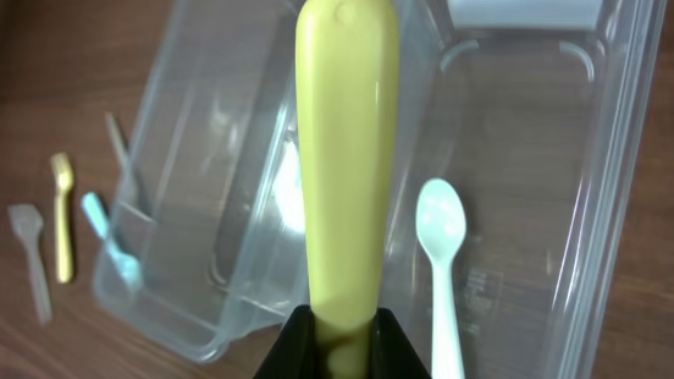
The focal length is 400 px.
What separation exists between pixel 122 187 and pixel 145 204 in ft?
0.07

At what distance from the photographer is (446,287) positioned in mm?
262

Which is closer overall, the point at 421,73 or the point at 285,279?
the point at 421,73

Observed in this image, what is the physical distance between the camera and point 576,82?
0.828 feet

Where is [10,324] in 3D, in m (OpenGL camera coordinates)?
(-0.401, -0.166, -0.493)

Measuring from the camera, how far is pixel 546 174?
252mm

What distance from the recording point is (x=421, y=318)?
27.1 centimetres

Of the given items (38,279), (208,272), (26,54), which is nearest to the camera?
(208,272)

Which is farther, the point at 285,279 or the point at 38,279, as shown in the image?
the point at 38,279

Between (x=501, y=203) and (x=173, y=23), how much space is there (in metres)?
0.27

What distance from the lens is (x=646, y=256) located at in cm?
22.1

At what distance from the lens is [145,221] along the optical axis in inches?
11.99

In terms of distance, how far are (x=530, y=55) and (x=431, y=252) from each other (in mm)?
152

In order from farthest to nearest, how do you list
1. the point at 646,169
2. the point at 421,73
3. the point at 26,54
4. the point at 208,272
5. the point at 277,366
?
the point at 26,54
the point at 208,272
the point at 421,73
the point at 646,169
the point at 277,366

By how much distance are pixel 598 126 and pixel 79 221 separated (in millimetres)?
522

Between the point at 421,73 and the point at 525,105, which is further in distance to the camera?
the point at 421,73

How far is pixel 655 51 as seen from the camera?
236 millimetres

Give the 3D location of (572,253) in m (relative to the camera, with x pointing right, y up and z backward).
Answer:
(0.143, -0.039, -0.238)

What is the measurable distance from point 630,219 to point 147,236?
1.072ft

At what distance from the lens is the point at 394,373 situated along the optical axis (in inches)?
2.46

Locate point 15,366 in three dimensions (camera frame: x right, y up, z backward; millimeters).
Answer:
(-377, -207, -472)

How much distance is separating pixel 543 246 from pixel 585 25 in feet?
0.46

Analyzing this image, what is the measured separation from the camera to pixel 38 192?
20.41 inches
